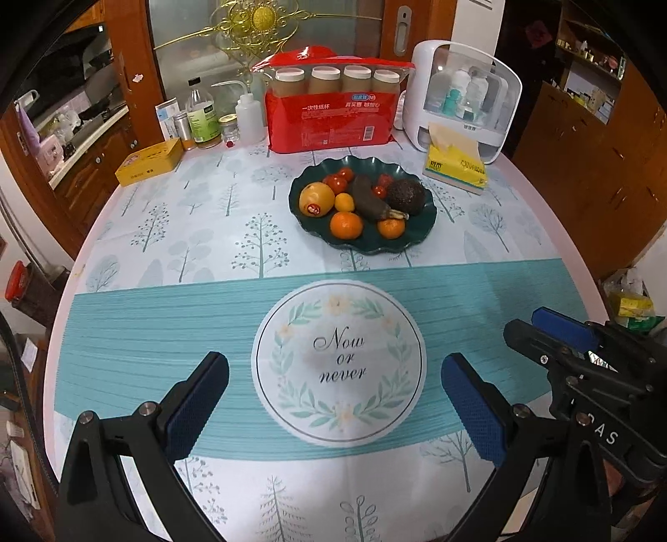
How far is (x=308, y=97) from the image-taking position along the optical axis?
38.6 cm

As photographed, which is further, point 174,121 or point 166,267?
point 174,121

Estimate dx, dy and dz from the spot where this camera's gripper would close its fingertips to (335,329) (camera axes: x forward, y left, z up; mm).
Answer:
(169, -5, -20)

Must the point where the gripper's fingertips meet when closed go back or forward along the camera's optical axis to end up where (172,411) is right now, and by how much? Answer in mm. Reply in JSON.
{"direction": "back", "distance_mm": 66}

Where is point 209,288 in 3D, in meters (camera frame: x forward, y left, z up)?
(0.323, 0.167, -0.008)

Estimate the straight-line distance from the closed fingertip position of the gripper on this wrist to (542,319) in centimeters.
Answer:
15.5

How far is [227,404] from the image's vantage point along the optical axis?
24.6 cm

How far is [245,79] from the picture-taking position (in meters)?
0.49

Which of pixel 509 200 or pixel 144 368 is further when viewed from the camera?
pixel 509 200

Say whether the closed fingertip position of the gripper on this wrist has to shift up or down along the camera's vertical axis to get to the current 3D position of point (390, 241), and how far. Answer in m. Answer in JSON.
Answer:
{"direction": "up", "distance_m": 0.094}

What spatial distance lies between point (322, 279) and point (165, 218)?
0.33 metres

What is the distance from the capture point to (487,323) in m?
0.31

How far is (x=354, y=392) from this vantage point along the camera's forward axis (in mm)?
261

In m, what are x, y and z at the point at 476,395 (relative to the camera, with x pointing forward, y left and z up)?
(0.074, -0.051, -0.040)

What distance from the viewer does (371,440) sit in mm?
232

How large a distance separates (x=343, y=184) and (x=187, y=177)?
355 millimetres

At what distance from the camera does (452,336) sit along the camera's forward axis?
297 millimetres

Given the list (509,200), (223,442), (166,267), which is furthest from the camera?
(509,200)

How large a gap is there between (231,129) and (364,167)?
1.172 feet

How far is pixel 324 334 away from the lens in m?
0.30

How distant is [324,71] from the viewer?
36.2 cm

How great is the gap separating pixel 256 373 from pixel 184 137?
617mm

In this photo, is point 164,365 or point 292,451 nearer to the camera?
point 292,451

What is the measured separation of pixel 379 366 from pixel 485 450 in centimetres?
22.0

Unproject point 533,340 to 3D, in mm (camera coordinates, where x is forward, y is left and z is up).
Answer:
(109, -113, -32)

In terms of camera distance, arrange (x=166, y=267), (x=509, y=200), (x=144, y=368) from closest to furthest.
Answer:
(x=144, y=368) < (x=166, y=267) < (x=509, y=200)

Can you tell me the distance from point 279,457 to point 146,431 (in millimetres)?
215
